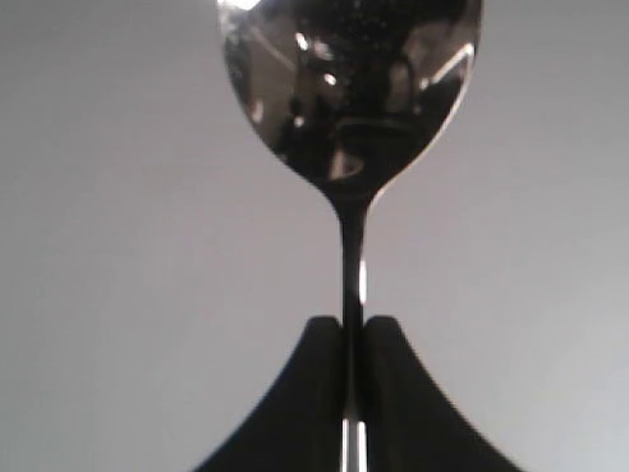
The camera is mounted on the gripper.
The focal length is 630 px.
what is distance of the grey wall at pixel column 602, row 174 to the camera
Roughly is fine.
61 centimeters

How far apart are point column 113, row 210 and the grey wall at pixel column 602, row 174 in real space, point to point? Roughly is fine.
49 centimeters

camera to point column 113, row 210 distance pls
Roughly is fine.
65 centimeters

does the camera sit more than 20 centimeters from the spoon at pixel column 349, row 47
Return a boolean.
false

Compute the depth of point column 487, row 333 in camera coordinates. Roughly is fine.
63 centimeters

